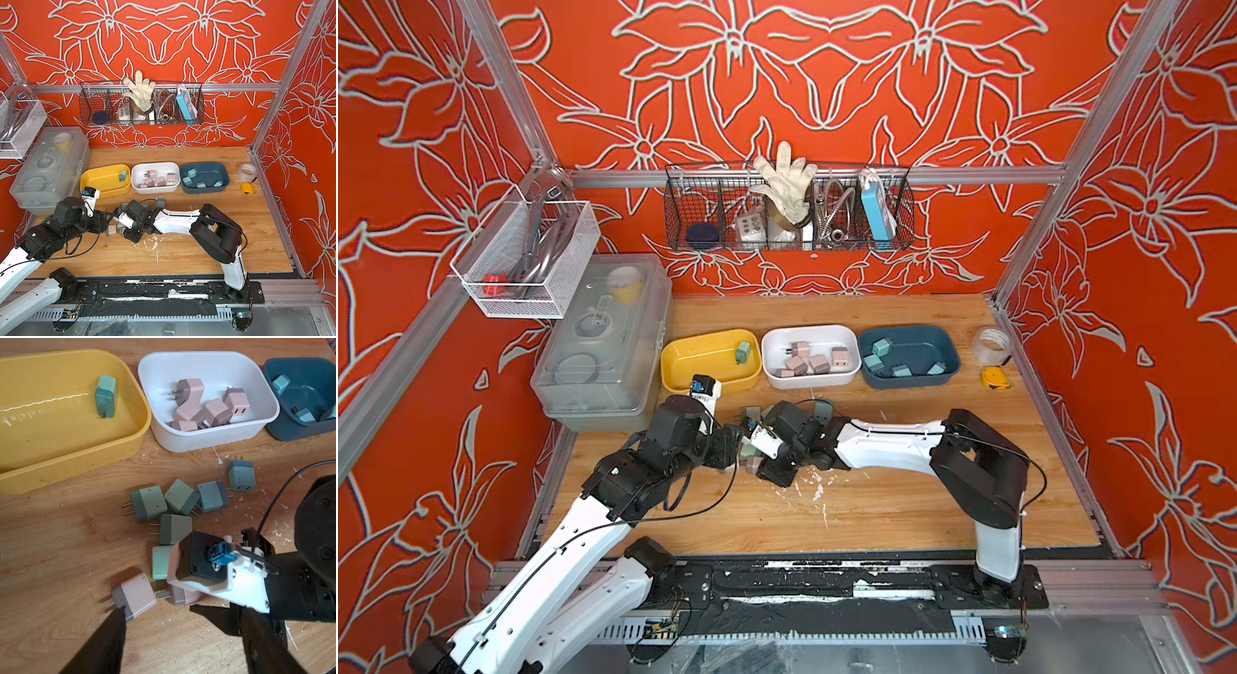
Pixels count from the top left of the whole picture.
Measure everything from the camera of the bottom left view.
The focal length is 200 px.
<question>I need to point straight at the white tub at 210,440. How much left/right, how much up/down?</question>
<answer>Move the gripper 0.051 meters to the right and 0.030 meters up.</answer>
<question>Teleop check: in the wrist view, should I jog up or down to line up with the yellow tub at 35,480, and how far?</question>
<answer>Target offset 0.005 meters up.</answer>
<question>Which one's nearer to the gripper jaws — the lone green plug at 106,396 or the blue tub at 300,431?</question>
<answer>The lone green plug is nearest.</answer>
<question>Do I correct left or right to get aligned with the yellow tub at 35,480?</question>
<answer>Easy: left.</answer>
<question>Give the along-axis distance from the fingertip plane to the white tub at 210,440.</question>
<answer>0.287 meters from the fingertips.</answer>
